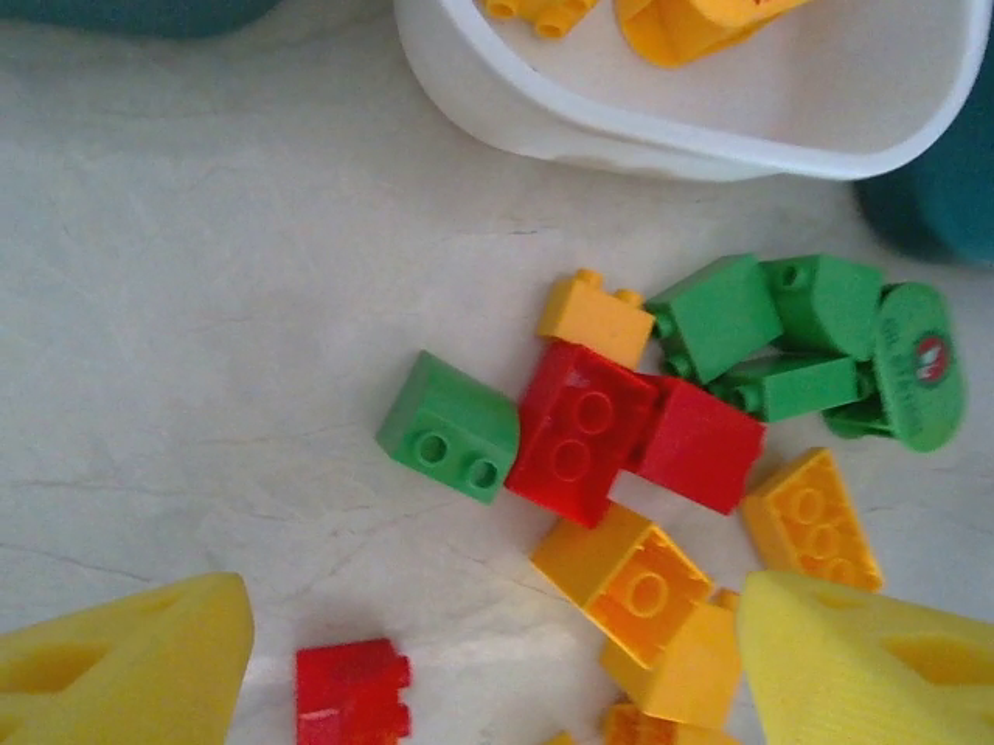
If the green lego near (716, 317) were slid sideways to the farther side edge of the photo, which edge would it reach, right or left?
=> left
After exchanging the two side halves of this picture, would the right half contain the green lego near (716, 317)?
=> no
